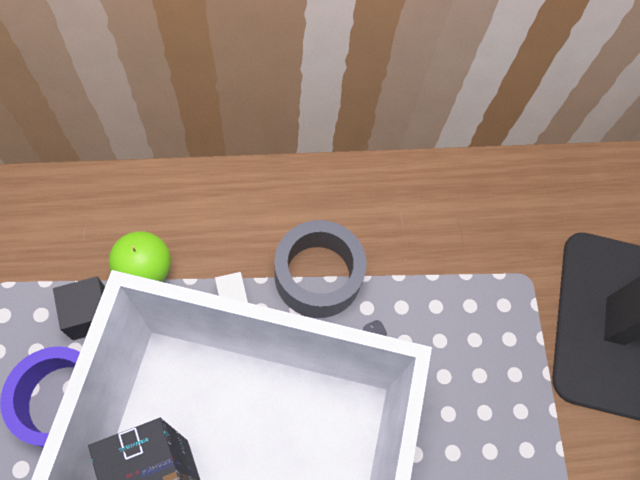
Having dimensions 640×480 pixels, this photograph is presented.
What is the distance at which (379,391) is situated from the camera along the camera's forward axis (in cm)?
73.2

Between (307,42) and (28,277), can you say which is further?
(307,42)

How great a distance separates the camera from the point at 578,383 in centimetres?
74.6

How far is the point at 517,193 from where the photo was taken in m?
0.850

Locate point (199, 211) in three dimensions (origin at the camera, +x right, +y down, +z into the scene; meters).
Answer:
(-0.151, -0.036, 0.810)

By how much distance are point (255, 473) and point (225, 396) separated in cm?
8.8

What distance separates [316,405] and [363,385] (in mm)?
58

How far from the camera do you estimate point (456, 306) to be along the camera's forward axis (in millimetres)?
781

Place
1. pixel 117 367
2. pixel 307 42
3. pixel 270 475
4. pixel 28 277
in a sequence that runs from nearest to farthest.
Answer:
pixel 117 367
pixel 270 475
pixel 28 277
pixel 307 42

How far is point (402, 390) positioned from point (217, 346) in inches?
8.93

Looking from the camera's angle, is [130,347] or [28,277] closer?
[130,347]

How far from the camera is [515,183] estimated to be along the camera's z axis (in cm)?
85.6

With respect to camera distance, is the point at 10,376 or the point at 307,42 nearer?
the point at 10,376

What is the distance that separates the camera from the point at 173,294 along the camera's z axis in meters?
0.588

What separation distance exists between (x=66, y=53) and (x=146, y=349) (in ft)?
1.399

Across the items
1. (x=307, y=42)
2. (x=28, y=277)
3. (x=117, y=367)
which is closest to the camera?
(x=117, y=367)

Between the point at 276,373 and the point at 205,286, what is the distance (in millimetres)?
135

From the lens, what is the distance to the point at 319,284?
0.780 metres

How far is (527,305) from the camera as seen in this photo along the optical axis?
0.787 m

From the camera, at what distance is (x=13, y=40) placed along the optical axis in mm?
841

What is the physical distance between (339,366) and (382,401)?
0.274 feet

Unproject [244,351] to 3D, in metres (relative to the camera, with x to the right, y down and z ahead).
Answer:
(-0.084, 0.124, 0.721)

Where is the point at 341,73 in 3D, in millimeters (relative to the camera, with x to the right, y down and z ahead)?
(32, -248, 960)
